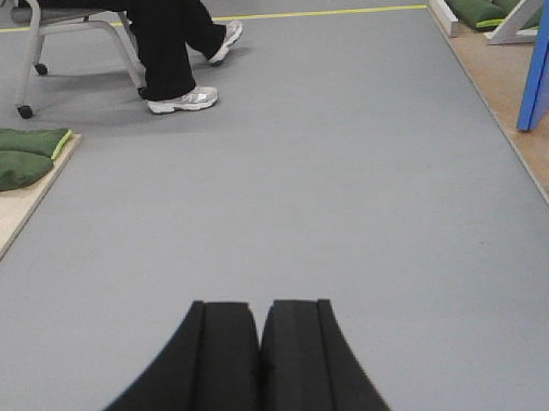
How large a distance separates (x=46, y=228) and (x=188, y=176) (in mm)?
465

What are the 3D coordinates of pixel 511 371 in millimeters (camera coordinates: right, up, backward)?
(476, -334, -1101)

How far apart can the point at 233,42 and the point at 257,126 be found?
72.2cm

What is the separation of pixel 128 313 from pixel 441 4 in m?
2.258

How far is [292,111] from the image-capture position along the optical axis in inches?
82.22

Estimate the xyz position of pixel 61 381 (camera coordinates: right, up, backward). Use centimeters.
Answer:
(-45.8, -37.8, -115.3)

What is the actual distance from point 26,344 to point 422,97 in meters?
1.623

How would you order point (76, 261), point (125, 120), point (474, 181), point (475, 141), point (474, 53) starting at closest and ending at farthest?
point (76, 261)
point (474, 181)
point (475, 141)
point (125, 120)
point (474, 53)

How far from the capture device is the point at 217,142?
1.944m

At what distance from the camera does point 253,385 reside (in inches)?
4.46

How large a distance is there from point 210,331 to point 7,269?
1.513 metres

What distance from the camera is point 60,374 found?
1166 mm

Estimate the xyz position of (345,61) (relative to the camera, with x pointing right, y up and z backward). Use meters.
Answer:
(0.327, 0.663, -2.459)

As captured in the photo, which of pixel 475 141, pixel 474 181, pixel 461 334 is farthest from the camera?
pixel 475 141

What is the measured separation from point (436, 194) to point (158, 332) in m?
0.893

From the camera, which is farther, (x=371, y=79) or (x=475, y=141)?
(x=371, y=79)

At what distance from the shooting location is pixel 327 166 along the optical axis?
1.763m

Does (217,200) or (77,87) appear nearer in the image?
(217,200)

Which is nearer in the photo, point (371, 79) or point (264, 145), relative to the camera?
point (264, 145)

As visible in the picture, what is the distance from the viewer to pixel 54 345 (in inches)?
48.53

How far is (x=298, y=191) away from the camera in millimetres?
1651

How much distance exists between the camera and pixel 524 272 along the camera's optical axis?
1321 millimetres

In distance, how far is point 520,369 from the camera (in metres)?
1.105
